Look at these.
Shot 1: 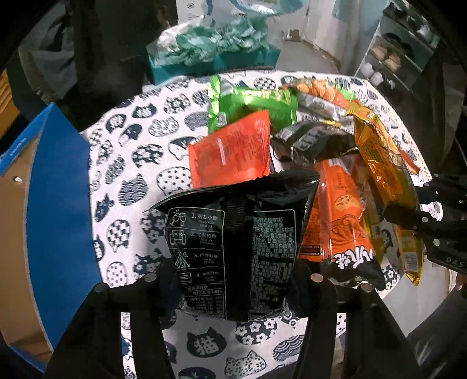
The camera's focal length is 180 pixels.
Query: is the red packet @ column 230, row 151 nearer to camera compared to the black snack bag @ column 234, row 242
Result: Nope
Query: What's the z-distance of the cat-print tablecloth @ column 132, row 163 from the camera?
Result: 19.6 cm from the camera.
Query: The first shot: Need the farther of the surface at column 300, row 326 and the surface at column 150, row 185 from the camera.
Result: I think the surface at column 150, row 185.
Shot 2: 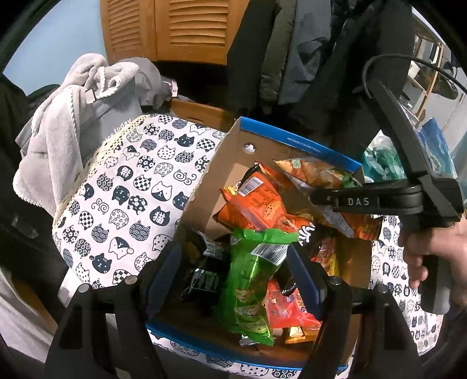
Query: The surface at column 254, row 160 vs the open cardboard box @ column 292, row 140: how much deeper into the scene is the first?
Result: That's about 7.1 cm.
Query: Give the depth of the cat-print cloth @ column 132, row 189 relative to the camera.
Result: Maybe 31.5 cm.
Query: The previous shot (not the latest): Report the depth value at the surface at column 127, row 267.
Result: That's 15.4 cm.
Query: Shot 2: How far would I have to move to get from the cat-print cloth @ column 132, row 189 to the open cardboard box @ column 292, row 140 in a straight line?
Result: My estimate is 30.9 cm.
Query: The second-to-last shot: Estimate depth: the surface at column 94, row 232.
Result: Around 17.6 cm.
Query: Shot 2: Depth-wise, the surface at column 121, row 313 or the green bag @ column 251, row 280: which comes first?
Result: The surface at column 121, row 313 is nearer.
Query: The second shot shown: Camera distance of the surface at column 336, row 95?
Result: Around 44.5 cm.
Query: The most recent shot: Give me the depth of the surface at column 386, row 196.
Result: It's roughly 9.4 cm from the lens.
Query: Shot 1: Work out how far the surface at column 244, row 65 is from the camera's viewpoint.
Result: Around 37.7 cm.
